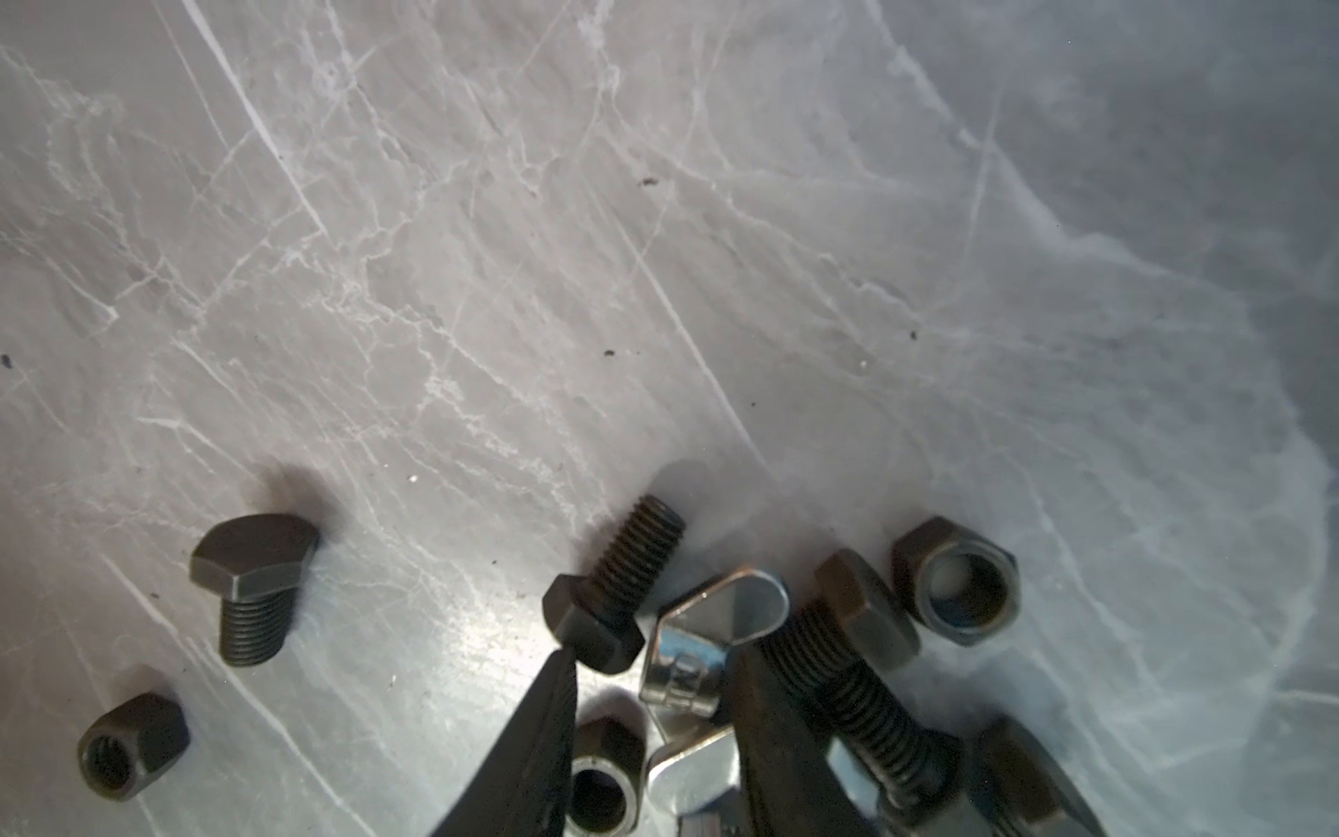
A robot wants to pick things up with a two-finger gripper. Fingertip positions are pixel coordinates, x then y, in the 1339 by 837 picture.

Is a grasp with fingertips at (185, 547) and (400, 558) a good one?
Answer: Yes

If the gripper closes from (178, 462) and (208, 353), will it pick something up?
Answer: No

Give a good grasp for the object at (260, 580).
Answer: [[270, 608], [301, 481]]

